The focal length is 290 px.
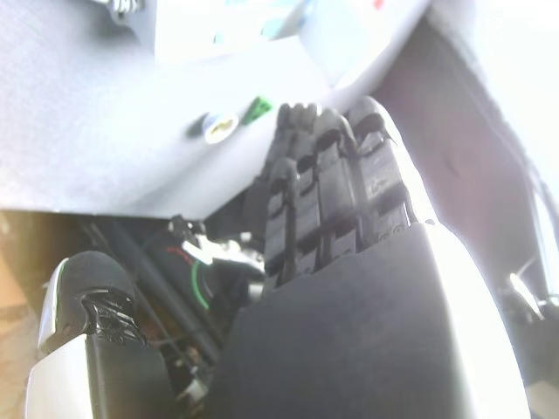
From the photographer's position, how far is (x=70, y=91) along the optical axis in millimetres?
178

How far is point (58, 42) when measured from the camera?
15.0 centimetres

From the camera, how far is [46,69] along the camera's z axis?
156 millimetres

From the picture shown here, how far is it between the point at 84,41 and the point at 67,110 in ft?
0.170

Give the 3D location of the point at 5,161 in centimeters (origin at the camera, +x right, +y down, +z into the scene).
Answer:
(-19.4, -4.1, 18.5)

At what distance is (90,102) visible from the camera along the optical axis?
19.6 cm

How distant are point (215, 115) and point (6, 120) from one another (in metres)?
0.183

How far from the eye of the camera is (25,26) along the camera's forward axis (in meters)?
0.132

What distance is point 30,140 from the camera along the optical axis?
0.186m

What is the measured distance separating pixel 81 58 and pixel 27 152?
79mm

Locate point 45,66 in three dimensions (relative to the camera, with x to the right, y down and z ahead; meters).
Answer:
(-0.140, -0.087, 0.155)

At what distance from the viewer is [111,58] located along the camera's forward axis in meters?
0.180

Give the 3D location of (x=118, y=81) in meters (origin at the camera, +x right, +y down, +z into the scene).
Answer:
(-0.126, -0.098, 0.198)

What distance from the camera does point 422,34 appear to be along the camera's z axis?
1.897 ft

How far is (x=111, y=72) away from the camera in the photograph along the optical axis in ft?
0.620
